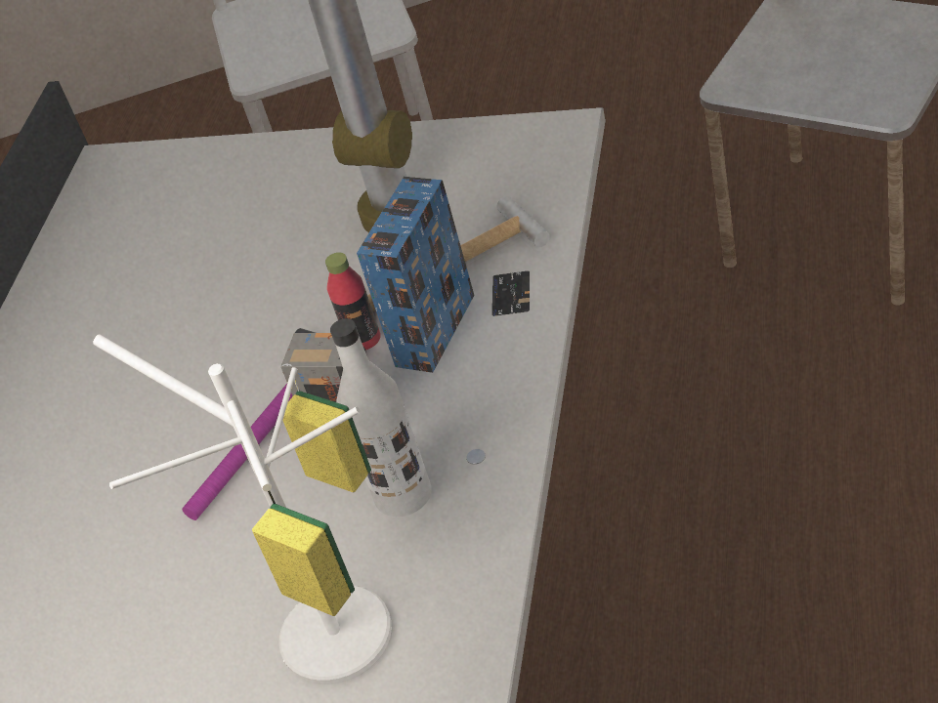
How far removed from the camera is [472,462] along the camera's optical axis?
2032mm

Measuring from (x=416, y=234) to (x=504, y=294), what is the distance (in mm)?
233

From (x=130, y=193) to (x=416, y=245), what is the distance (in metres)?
0.752

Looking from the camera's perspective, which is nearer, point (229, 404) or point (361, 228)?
point (229, 404)

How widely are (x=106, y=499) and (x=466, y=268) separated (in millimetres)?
592

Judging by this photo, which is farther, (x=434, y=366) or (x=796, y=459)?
(x=796, y=459)

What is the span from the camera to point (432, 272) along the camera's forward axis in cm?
212.3

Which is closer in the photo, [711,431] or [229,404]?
[229,404]

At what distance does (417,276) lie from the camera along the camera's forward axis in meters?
2.083

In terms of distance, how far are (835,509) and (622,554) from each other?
1.333ft

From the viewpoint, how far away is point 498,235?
2.316 meters

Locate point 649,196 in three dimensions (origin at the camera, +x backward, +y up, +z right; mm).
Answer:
(-3686, 364, 424)

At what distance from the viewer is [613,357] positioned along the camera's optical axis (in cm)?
333.5

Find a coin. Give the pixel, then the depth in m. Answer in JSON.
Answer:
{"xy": [476, 456], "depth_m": 2.037}

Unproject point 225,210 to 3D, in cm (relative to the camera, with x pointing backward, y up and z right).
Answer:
(-253.2, 22.8, -39.4)

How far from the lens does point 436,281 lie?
7.015 ft

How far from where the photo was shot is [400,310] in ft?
6.869

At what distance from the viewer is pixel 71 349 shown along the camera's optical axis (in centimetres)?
236.4
